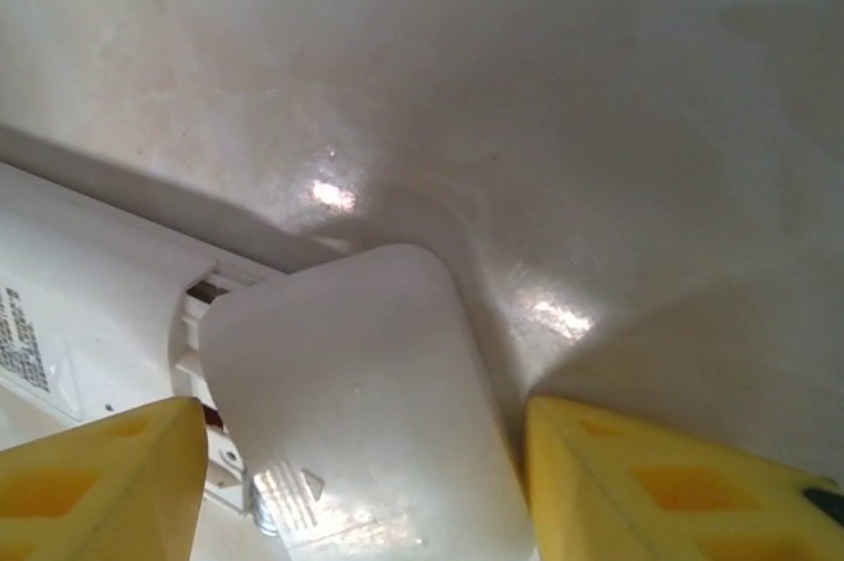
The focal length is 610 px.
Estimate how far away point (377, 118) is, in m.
0.085
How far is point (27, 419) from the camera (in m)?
0.176
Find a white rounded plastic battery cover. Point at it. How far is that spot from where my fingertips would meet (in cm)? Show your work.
Where the fingertips would meet: at (364, 427), depth ≈ 9.3 cm
White rounded plastic battery cover: at (348, 380), depth ≈ 8.4 cm
Forward = object depth - fingertip depth = 8.4 - 9.3 = -0.9 cm
Right of the fingertips ≈ -0.2 cm
Down from the fingertips ≈ -1.0 cm
Total distance = √(forward² + right² + down²) = √((-0.9)² + (-0.2)² + (-1.0)²) = 1.4 cm
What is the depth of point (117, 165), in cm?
11.4
